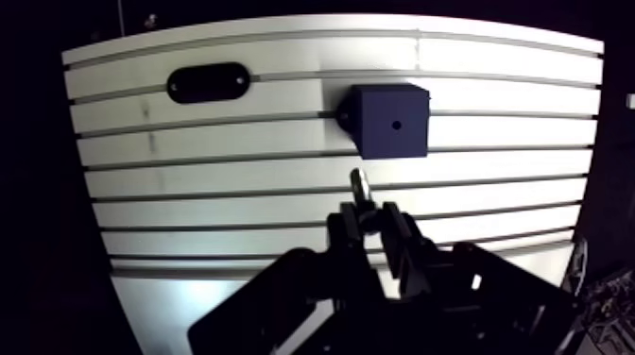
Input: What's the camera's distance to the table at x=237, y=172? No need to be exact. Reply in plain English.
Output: It's roughly 47 centimeters from the lens.
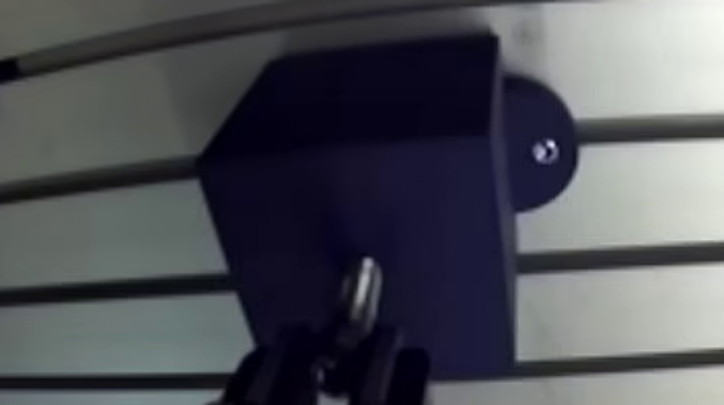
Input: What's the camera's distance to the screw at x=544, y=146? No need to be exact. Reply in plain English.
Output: It's roughly 24 centimeters from the lens.
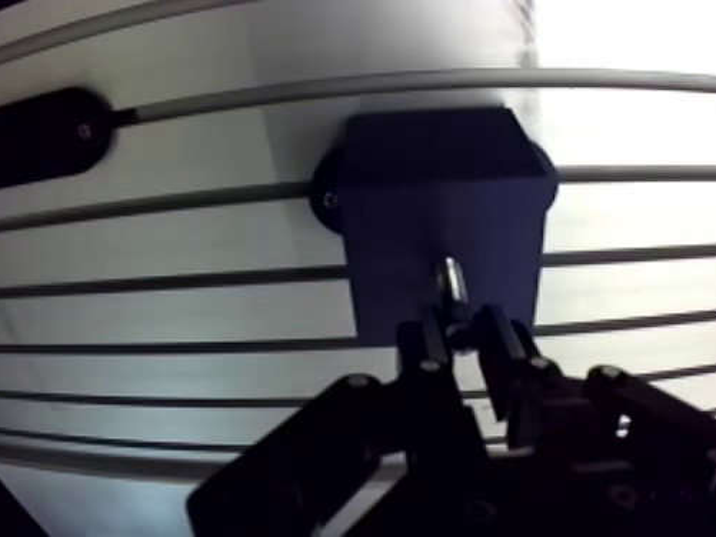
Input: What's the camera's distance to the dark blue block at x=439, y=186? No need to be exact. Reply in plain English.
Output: It's roughly 19 centimeters from the lens.
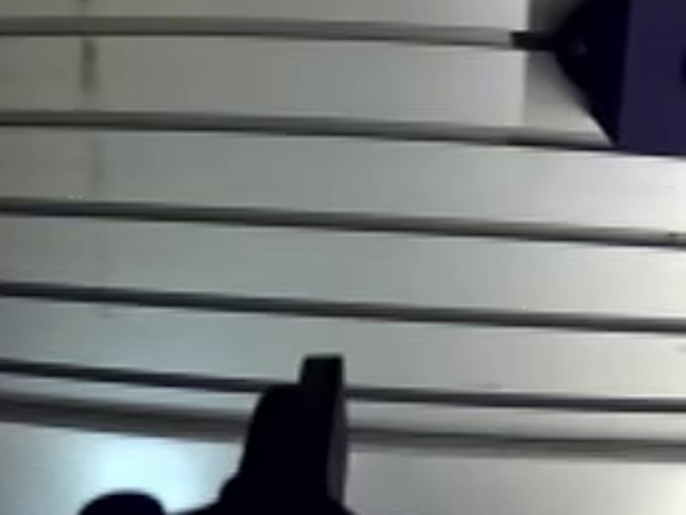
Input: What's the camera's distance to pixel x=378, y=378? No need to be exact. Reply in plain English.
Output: It's roughly 54 centimeters from the lens.
